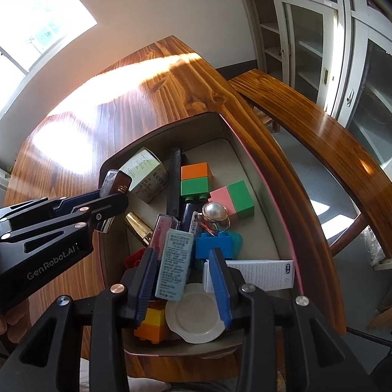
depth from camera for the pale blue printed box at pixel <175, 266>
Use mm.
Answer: around 149 millimeters
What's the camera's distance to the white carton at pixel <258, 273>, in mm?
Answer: around 127 millimeters
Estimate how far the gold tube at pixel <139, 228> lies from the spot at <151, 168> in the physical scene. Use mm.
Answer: around 71 millimeters
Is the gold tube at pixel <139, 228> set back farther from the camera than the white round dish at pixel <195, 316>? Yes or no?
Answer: yes
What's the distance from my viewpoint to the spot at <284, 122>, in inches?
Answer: around 23.3 inches
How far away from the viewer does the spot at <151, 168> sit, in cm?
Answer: around 20.7 centimeters
